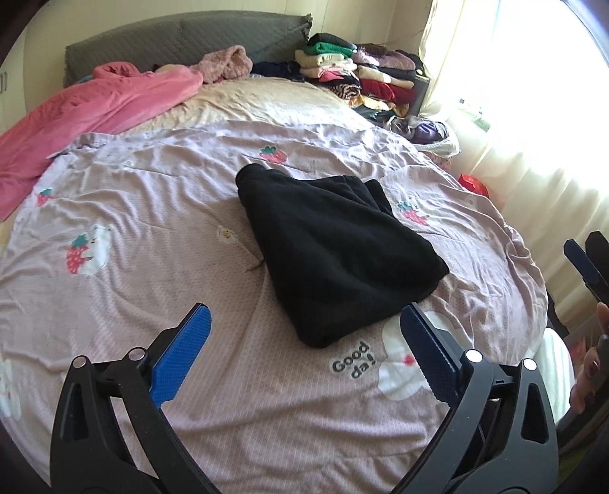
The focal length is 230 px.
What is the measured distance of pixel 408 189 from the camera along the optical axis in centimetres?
46.0

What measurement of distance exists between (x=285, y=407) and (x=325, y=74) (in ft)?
5.76

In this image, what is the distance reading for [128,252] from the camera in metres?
0.24

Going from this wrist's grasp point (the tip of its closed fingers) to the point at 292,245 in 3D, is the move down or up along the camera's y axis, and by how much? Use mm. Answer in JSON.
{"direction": "up", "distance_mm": 32}

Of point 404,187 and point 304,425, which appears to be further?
point 404,187

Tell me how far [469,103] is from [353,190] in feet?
6.52

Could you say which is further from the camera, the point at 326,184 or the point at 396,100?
the point at 396,100

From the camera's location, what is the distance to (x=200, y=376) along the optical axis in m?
0.17

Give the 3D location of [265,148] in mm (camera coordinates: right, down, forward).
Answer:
(-84, -203, 469)

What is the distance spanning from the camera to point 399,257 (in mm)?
237

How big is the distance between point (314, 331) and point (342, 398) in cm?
7.3

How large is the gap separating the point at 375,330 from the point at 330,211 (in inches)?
5.65

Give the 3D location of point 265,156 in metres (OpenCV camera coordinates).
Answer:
(-0.077, -0.173, 0.447)

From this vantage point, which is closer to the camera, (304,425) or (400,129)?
(304,425)

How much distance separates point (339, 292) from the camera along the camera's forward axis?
0.673 feet

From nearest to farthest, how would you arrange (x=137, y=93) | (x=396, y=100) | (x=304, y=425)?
(x=304, y=425), (x=137, y=93), (x=396, y=100)

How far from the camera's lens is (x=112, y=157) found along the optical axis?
372 mm

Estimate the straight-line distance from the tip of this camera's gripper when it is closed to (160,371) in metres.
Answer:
0.09

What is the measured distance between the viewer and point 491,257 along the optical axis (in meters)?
0.37

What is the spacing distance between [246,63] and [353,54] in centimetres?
80.0

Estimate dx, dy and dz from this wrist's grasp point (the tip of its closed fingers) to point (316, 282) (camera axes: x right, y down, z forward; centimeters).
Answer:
(1.1, 0.0, 7.7)

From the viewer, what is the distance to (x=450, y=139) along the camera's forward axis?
126.0 cm

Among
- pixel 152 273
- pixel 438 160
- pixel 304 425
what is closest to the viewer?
pixel 304 425

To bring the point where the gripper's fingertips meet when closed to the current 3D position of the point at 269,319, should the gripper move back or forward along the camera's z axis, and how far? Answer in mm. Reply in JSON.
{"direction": "forward", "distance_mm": 86}

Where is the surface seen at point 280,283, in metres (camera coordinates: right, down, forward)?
(-0.023, 0.040, 0.225)

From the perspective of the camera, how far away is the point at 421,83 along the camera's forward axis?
1.40 meters
